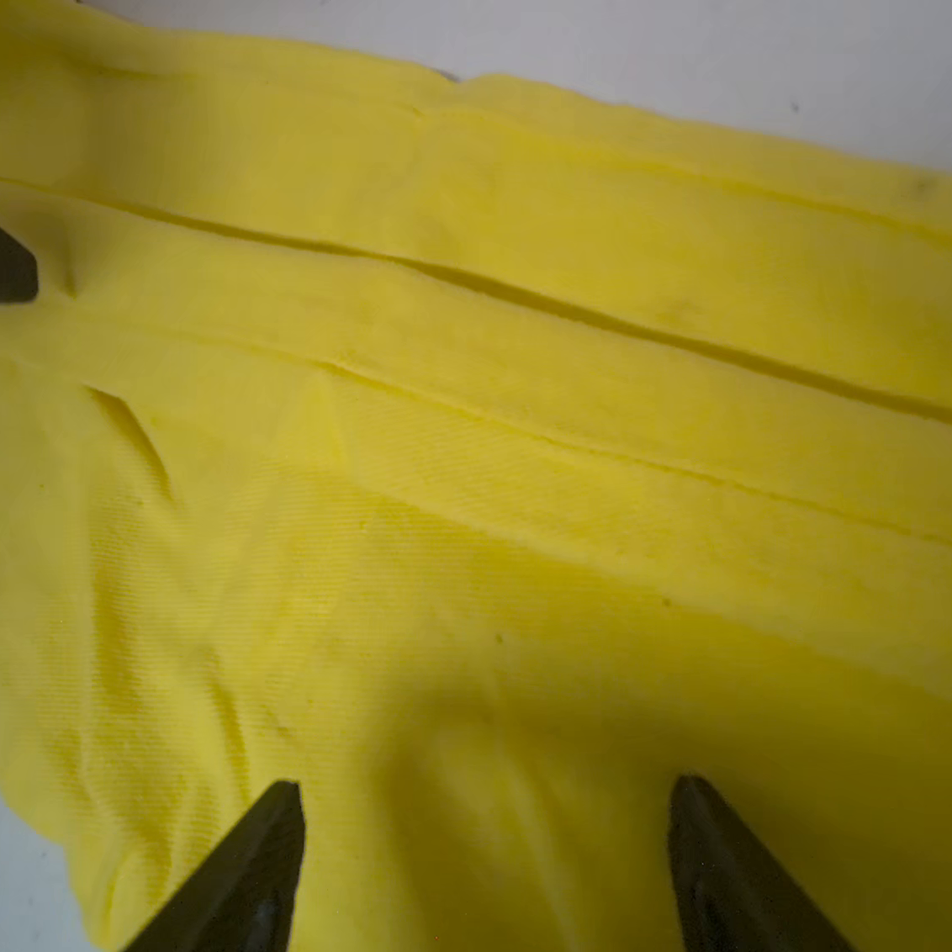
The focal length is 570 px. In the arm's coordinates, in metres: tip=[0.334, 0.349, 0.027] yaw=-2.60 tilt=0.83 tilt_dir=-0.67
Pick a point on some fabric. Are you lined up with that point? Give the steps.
Fabric: pixel (520, 450)
Spot straight below the gripper: (513, 798)
Offset right in the image ≈ 0.006 m
Offset up in the image ≈ 0.064 m
Image right, in the arm's axes = (cos(yaw), sin(yaw)) = (cos(-2.60), sin(-2.60)) = (-0.857, -0.516)
Image up, in the arm's axes = (-sin(yaw), cos(yaw)) = (0.516, -0.857)
Move = offset right · image right + offset up · image up = 0.006 · (-0.857, -0.516) + 0.064 · (0.516, -0.857) = (0.028, -0.058) m
Target = tip + move = (0.334, 0.349) + (0.028, -0.058) = (0.362, 0.291) m
Distance to move = √(0.028² + (-0.058)²) = 0.064 m
Lined up (within 0.02 m)? 0.064 ≥ 0.02, so no
